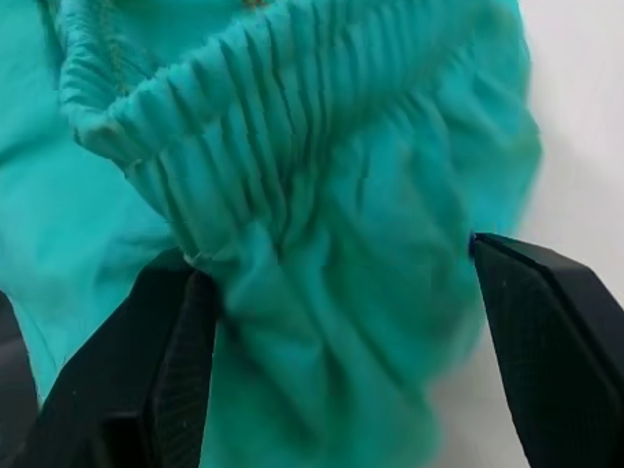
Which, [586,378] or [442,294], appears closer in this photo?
[586,378]

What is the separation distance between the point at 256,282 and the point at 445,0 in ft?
0.185

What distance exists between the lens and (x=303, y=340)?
9.1 cm

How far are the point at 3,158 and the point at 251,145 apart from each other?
8.7 centimetres

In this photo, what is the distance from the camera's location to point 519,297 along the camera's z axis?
0.280ft

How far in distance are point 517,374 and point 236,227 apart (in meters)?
0.049

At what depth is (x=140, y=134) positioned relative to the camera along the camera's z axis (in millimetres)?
65

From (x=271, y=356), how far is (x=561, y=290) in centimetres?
4.5

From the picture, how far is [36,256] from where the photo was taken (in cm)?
11.8

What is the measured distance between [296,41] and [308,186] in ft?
0.082

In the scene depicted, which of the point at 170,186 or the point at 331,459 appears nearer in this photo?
the point at 170,186

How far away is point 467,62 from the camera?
0.107 m

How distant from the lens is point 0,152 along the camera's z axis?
0.427 ft

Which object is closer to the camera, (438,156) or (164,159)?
(164,159)

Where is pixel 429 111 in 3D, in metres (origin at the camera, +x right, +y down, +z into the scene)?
(0.022, -0.023, 0.099)

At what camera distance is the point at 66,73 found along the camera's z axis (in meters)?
0.073

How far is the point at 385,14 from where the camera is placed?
3.19 inches

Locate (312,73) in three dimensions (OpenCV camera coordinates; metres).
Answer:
(0.000, -0.024, 0.080)

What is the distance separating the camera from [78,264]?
0.111 meters

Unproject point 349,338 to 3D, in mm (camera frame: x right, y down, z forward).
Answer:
(7, 18, 97)

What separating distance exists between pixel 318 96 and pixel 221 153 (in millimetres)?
19
